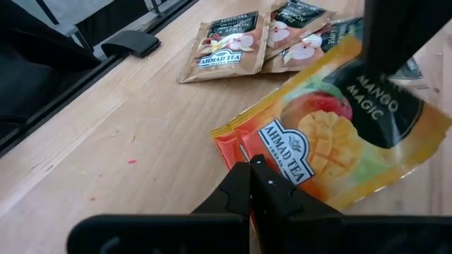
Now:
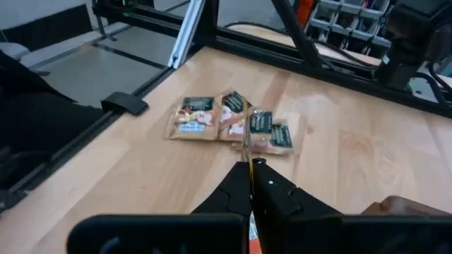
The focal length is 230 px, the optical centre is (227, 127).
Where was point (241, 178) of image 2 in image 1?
on the gripper
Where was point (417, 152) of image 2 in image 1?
out of view
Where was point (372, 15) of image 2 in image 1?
out of view
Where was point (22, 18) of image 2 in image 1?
out of view
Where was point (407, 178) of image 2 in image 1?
out of view
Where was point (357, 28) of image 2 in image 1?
out of view
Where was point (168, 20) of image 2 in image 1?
out of view
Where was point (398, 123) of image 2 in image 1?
out of view
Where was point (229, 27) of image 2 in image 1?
out of view
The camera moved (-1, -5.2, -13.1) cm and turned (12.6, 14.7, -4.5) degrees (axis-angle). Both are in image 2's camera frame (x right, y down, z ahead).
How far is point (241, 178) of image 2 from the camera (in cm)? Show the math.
In image 1: it moves with the camera, so can't triangulate
Depth by eye ≈ 8.2 cm
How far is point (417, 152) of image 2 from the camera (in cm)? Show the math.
In image 1: out of view, so can't triangulate
Depth by eye ≈ 31.5 cm
